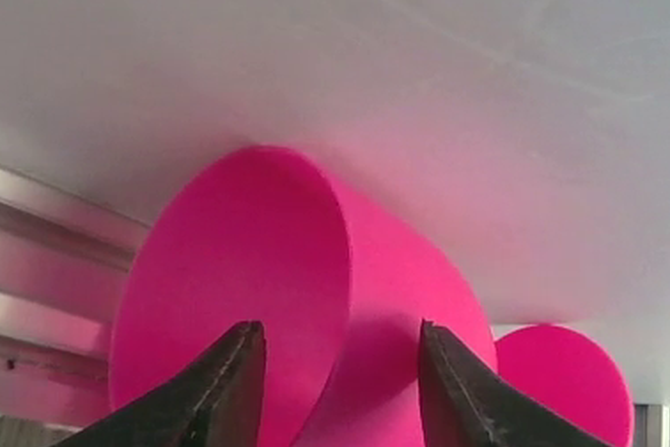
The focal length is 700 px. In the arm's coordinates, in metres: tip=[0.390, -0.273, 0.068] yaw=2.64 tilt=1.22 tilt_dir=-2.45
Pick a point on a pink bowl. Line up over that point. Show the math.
Pink bowl: pixel (550, 362)
Going straight down, the gripper lands at: (340, 339)
Gap right in the picture ≈ 0.132 m
Gap up in the picture ≈ 0.000 m
Picture right, in the arm's axes = (cos(yaw), sin(yaw)) = (cos(2.64), sin(2.64)) = (-0.877, 0.481)
Picture up, in the arm's axes = (-sin(yaw), cos(yaw)) = (-0.481, -0.877)
Move = gap right · picture right + gap up · picture up = 0.132 · (-0.877, 0.481) + 0.000 · (-0.481, -0.877) = (-0.116, 0.063) m
New position = tip + move = (0.390, -0.273) + (-0.116, 0.063) = (0.274, -0.210) m
Length of the move = √((-0.116)² + 0.063²) = 0.132 m
Lined up before moving (within 0.02 m)? 0.132 ≥ 0.02, so no
